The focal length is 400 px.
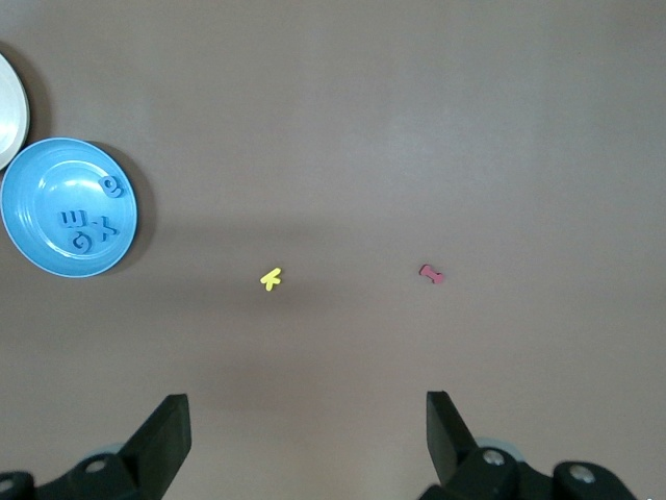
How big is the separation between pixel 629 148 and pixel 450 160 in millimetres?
242

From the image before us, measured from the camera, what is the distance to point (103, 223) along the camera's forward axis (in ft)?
1.93

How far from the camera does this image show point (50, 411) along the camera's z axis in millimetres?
649

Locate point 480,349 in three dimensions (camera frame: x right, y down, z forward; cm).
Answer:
(21.7, 14.6, 60.0)

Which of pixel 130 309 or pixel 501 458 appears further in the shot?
pixel 130 309

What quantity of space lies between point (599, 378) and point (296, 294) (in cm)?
47.4

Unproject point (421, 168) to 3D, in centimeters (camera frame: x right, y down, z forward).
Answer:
(12.1, -11.6, 55.9)

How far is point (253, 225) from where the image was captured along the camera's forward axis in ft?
1.91

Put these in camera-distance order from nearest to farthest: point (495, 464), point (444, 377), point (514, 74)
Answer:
point (495, 464), point (514, 74), point (444, 377)

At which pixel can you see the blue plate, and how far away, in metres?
(42, 193), 0.584 metres

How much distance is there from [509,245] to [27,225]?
2.301 feet

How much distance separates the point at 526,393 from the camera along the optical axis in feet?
2.00

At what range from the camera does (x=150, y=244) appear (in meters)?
0.59

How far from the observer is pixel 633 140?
1.774 ft

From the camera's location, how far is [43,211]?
1.932 ft

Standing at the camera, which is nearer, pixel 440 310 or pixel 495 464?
pixel 495 464

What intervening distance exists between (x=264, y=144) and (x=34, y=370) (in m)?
0.52

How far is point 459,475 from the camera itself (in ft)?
0.32
